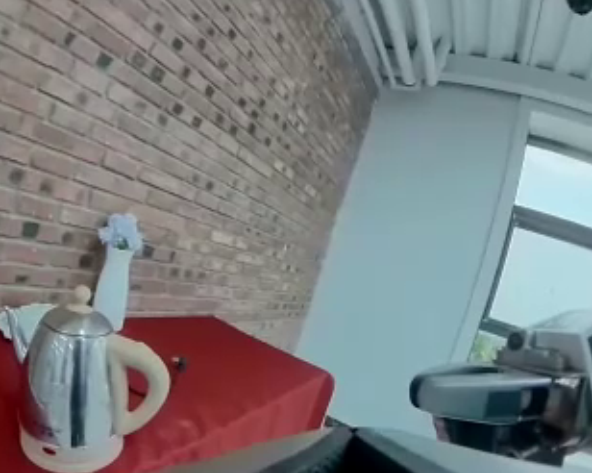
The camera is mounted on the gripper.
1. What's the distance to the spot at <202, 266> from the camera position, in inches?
46.8 inches.
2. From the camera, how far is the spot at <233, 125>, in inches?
45.6 inches.
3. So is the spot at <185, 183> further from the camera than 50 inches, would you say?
Nope.
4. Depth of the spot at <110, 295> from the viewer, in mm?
777 millimetres.
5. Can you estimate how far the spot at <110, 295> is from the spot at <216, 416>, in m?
0.487 metres.
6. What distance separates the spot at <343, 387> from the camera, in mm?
1816 millimetres.
